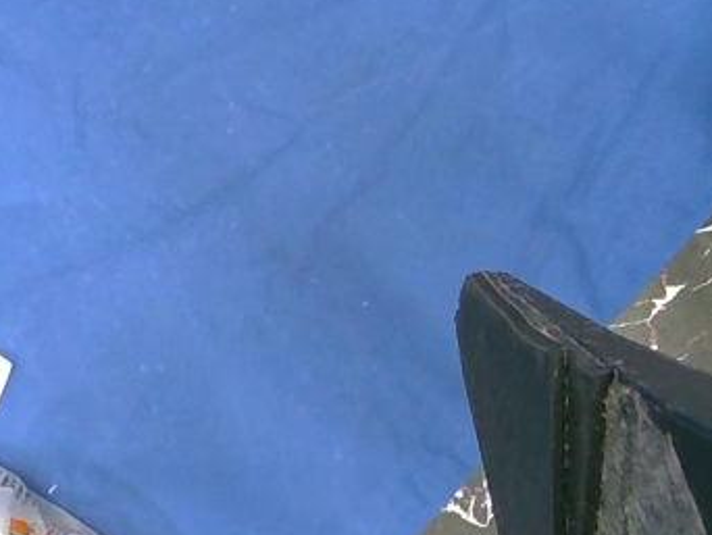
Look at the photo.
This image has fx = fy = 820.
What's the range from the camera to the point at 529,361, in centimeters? 12 cm
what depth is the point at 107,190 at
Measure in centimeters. 33 cm
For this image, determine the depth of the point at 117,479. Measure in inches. 13 in
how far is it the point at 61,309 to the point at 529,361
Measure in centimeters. 26 cm
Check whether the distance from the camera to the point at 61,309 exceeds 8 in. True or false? True
